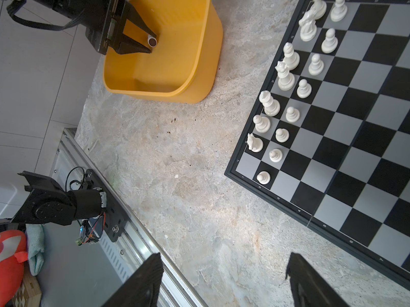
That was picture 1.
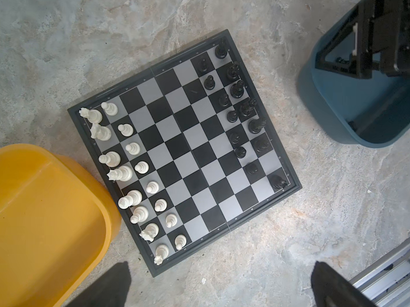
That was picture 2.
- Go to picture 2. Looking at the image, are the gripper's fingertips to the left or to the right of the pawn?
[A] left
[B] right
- [B]
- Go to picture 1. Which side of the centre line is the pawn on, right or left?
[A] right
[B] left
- [A]
